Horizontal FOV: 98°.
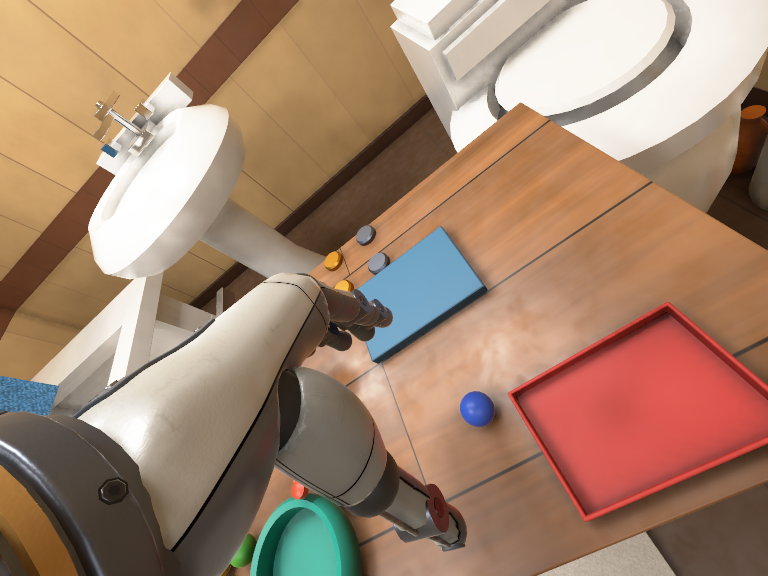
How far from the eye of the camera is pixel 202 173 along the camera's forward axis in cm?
84.7

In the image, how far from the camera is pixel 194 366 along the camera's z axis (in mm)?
78

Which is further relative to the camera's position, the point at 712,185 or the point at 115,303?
the point at 115,303

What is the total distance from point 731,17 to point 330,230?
167.0cm

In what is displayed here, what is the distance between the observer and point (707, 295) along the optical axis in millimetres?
235

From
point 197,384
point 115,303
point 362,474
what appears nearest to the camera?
point 197,384

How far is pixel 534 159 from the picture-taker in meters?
0.368

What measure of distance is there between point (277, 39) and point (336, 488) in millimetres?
1871

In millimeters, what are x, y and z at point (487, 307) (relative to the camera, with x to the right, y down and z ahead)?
(99, 19, 323)

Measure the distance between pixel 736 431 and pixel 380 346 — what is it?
0.266 metres

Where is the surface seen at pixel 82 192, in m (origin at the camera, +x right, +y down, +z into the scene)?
(-1.498, -0.475, 1.673)

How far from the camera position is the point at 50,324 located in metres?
2.117

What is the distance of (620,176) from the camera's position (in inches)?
12.07

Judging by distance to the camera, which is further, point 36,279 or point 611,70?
point 36,279

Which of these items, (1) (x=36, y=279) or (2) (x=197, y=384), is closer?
(2) (x=197, y=384)

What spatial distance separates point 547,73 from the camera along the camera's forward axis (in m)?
0.608

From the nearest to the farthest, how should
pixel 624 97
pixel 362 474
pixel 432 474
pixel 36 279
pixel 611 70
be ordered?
pixel 362 474 < pixel 432 474 < pixel 611 70 < pixel 624 97 < pixel 36 279

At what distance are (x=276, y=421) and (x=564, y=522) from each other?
0.239m

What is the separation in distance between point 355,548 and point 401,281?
25.1 cm

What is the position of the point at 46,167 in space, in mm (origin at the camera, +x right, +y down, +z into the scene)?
(-1563, -558, 1559)

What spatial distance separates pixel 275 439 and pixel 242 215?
1.216 m

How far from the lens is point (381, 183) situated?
6.125 ft

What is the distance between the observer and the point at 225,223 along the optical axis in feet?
3.669
